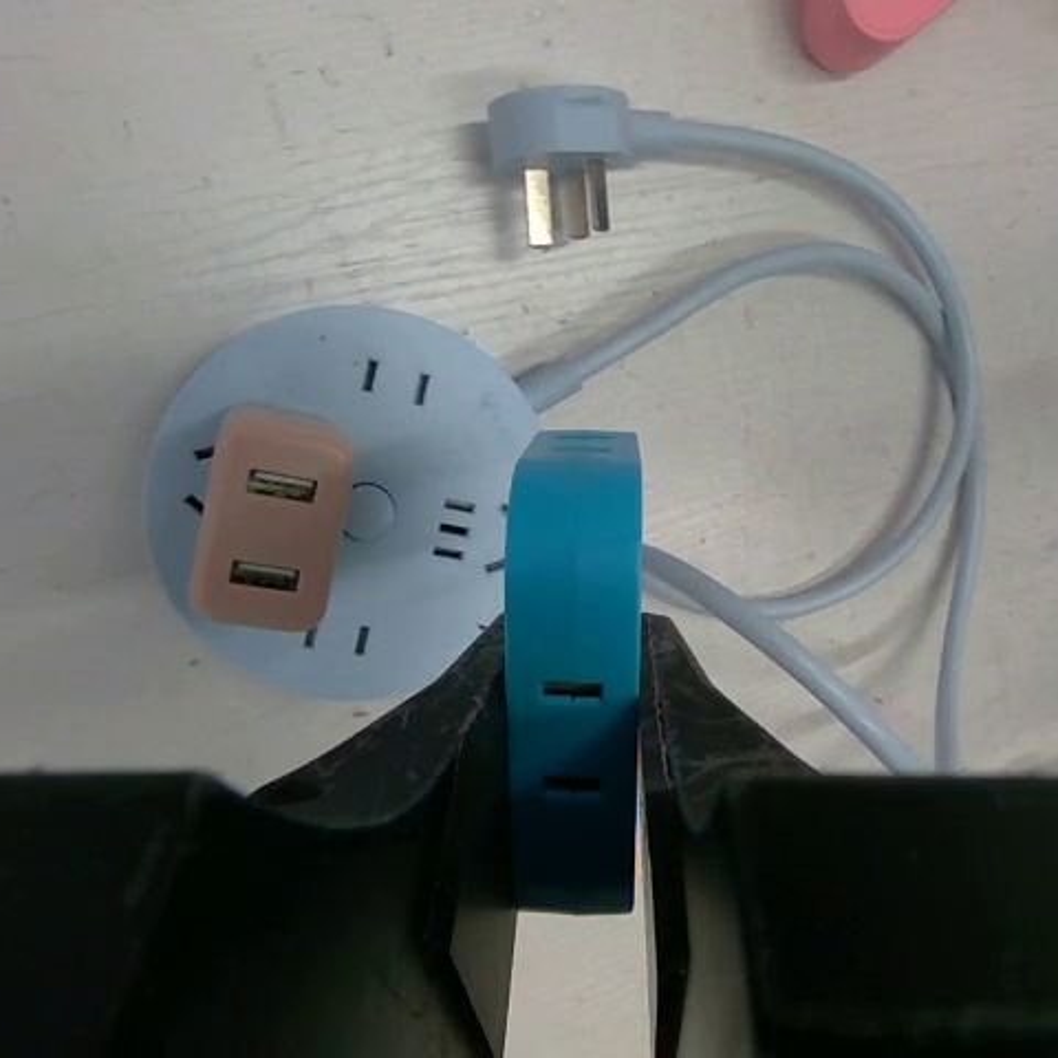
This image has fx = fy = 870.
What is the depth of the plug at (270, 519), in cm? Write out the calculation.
Physical size ~ 2.5 cm
Endpoints: (203, 508), (342, 532)
Apparent size = sqrt((342 - 203)**2 + (532 - 508)**2) = 141 px
Depth = focal length * physical size / apparent size = 870 * 2.5 / 141 = 15.4 cm
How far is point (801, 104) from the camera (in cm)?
26.7
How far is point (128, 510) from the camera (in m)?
0.222
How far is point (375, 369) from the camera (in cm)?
20.9
